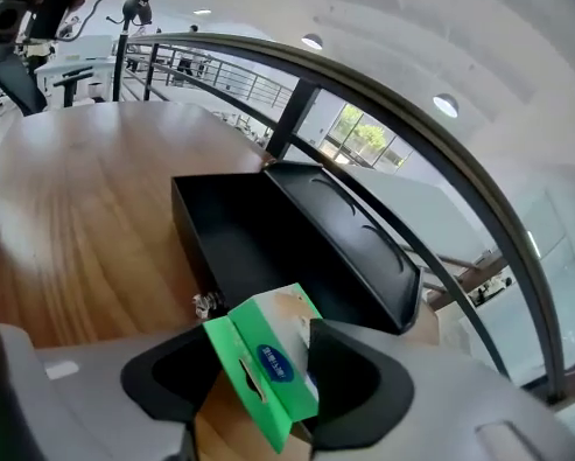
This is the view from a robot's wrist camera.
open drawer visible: Nope
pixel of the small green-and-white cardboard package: (268,371)
